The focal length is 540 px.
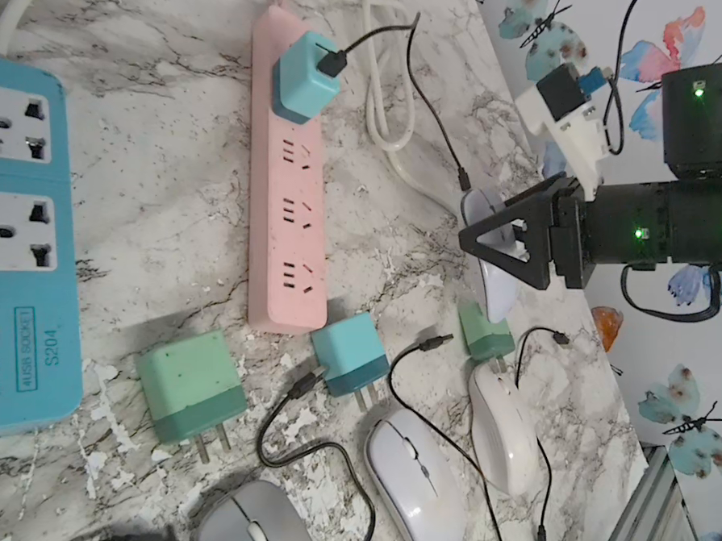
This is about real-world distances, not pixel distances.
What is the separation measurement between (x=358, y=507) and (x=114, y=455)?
0.159m

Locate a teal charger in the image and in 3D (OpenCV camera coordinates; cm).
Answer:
(307,89), at (-3.2, -11.1, 35.5)

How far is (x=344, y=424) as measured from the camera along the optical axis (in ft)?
1.259

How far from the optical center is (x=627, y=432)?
0.662m

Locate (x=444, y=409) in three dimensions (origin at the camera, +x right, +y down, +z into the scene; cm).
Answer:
(7.3, 10.8, 45.3)

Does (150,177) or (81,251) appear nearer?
(81,251)

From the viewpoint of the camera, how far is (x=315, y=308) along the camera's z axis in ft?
1.176

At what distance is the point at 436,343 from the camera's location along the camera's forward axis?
45.4cm

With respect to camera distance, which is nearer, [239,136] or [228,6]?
[239,136]

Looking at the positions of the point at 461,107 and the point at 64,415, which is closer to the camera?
the point at 64,415

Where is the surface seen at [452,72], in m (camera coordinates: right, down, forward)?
(0.110, -0.217, 0.617)

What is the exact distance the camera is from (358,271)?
43.2cm

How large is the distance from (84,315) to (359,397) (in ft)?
0.560

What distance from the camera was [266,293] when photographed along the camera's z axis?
34.1cm

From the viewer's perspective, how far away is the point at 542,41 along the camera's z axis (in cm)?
74.0

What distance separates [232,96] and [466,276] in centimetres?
26.5

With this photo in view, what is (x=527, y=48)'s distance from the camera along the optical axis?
0.757m

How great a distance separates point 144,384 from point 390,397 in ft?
0.599
